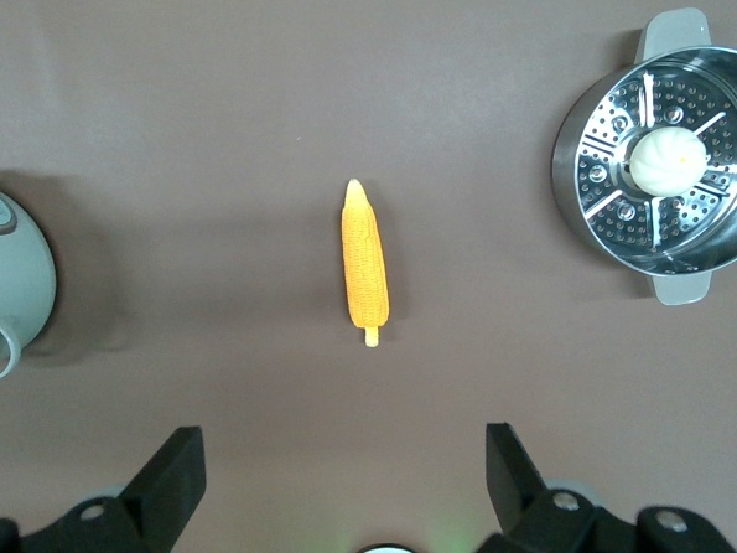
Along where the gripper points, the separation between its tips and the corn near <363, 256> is 40.2 cm.
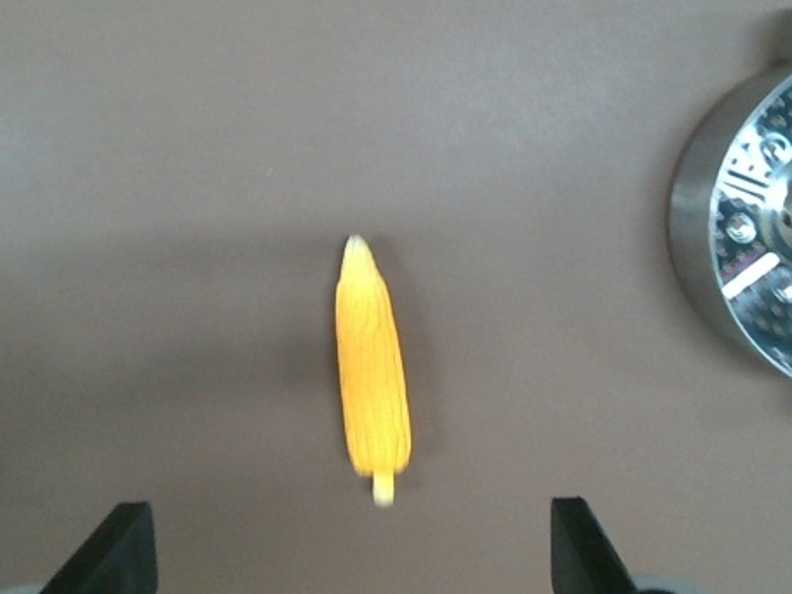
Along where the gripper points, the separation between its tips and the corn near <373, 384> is 32.2 cm.
